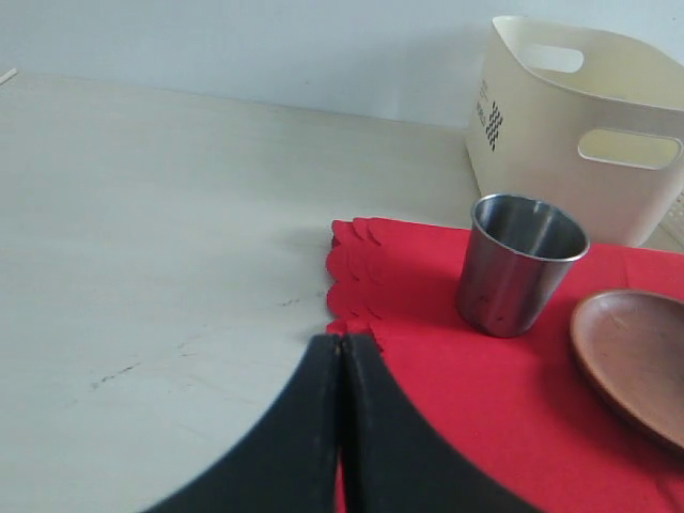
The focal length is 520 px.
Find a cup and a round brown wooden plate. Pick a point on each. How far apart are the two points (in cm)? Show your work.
Cup: at (526, 243), depth ~ 36.9 cm
Round brown wooden plate: at (627, 331), depth ~ 37.4 cm
Gap in the image plane ~ 9.6 cm
Depth gap = 37.4 - 36.9 = 0.5 cm
Distance = sqrt(gap in the image plane**2 + depth gap**2) = sqrt(9.6**2 + 0.5**2) = 9.6 cm
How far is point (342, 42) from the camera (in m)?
0.616
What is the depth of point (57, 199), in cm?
43.9
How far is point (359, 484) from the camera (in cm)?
6.9
